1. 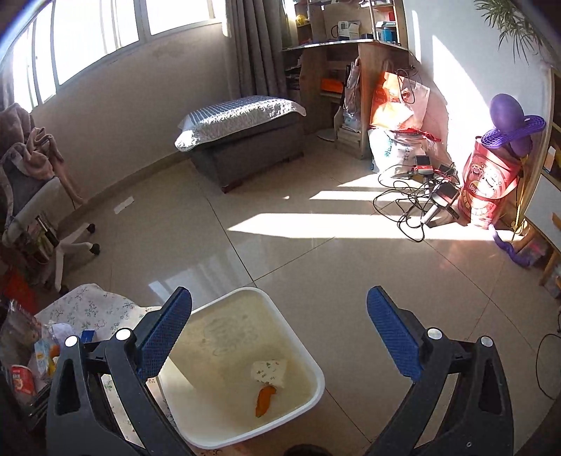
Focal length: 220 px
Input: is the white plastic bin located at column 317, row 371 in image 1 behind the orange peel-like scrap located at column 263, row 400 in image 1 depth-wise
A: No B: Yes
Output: A: No
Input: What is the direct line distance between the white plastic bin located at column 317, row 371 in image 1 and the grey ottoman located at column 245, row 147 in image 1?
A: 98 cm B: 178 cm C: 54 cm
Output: A: 98 cm
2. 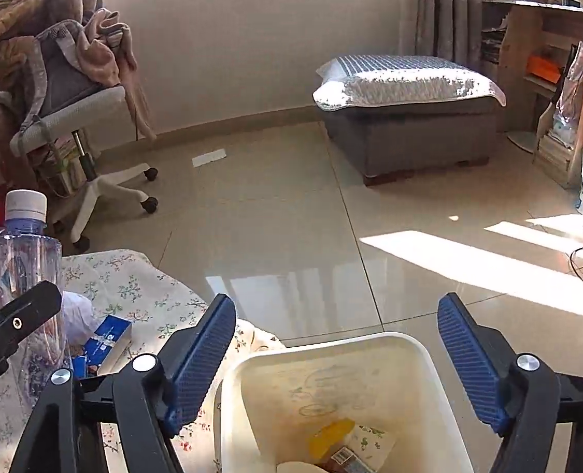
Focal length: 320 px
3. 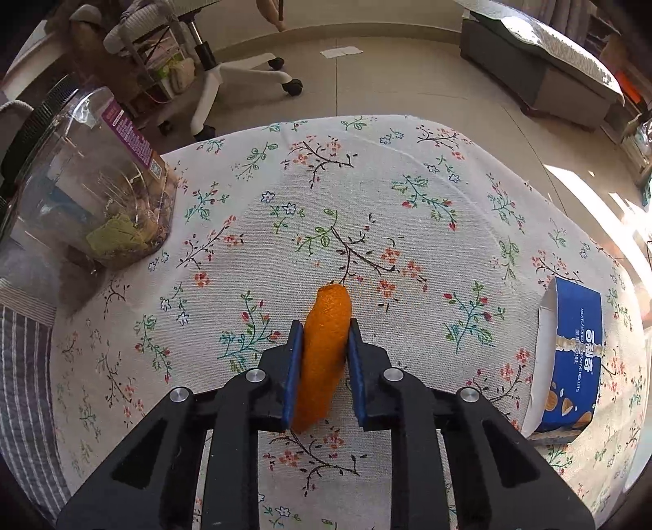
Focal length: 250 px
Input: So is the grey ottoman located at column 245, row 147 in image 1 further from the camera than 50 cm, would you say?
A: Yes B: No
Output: A: Yes
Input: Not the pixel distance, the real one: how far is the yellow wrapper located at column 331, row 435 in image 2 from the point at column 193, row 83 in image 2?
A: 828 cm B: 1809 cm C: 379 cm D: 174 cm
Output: D: 174 cm
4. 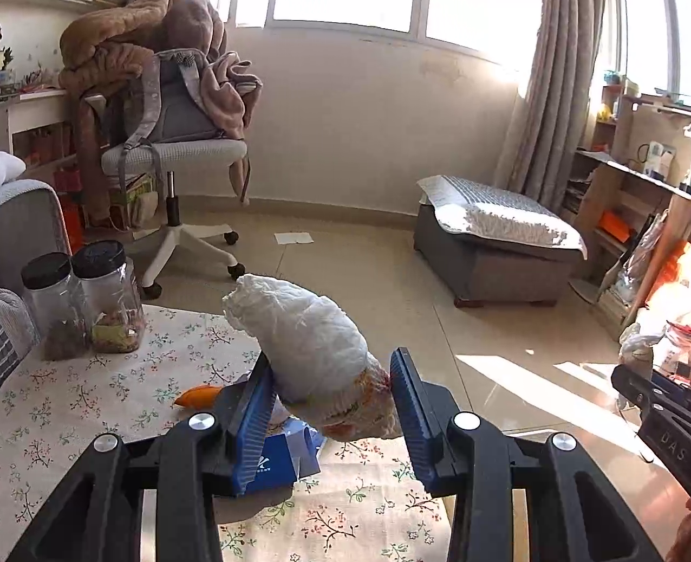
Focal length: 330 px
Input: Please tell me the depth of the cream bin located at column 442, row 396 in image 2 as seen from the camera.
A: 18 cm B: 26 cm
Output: B: 26 cm
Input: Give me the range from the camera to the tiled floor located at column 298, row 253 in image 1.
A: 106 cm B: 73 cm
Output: B: 73 cm
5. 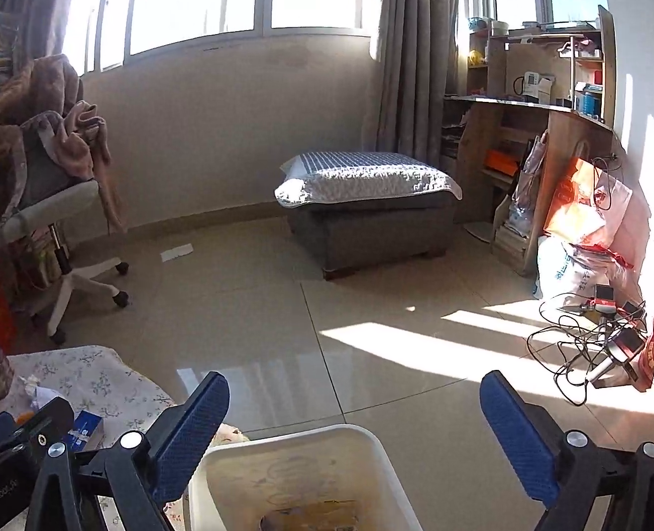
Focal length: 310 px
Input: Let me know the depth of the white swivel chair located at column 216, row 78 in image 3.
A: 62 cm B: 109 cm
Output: A: 62 cm
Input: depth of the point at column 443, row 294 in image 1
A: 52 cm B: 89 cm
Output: A: 52 cm
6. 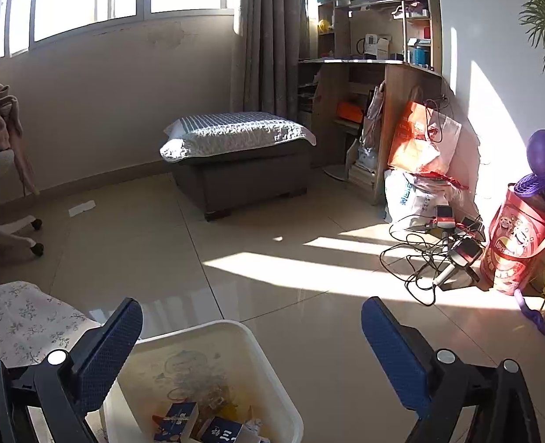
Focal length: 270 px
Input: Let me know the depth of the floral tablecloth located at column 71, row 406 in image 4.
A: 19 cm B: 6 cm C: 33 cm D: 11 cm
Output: C: 33 cm
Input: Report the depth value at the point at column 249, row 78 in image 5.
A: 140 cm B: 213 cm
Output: A: 140 cm
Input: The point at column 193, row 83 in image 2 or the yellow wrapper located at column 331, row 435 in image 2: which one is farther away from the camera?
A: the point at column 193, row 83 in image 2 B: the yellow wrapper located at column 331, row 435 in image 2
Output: A: the point at column 193, row 83 in image 2
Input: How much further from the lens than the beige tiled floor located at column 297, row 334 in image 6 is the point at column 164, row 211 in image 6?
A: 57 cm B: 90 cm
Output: A: 57 cm
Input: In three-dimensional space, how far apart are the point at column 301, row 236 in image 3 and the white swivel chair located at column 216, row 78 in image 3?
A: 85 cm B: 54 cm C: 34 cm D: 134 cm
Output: A: 85 cm
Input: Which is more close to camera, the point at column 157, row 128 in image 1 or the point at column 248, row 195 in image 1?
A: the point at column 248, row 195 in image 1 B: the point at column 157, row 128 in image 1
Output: A: the point at column 248, row 195 in image 1
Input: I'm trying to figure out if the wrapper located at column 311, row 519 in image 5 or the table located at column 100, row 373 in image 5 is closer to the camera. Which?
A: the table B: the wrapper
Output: B: the wrapper
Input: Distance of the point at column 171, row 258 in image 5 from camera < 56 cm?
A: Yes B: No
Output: B: No
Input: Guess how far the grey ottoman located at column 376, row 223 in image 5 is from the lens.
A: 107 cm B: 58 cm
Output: A: 107 cm
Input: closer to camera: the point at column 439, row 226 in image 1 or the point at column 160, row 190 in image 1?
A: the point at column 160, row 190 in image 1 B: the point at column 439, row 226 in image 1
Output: B: the point at column 439, row 226 in image 1
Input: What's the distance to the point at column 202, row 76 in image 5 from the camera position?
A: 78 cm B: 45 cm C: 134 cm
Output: C: 134 cm
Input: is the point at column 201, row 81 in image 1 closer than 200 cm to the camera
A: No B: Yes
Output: B: Yes
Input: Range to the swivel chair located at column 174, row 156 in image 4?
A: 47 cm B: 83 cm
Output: B: 83 cm
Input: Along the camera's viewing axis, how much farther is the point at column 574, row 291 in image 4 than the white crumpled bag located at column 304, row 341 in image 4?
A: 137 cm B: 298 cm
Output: A: 137 cm
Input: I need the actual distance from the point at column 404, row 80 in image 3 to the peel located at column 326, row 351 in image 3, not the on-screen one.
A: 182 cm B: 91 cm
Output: B: 91 cm
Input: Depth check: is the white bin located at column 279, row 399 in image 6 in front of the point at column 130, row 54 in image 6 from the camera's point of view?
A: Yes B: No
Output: A: Yes
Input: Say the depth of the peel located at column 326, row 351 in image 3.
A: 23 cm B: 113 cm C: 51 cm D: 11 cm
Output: D: 11 cm
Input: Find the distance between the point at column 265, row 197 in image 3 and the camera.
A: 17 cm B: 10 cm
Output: A: 17 cm
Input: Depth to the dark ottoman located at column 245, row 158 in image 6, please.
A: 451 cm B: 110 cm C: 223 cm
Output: B: 110 cm
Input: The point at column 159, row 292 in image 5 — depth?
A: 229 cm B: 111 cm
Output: B: 111 cm
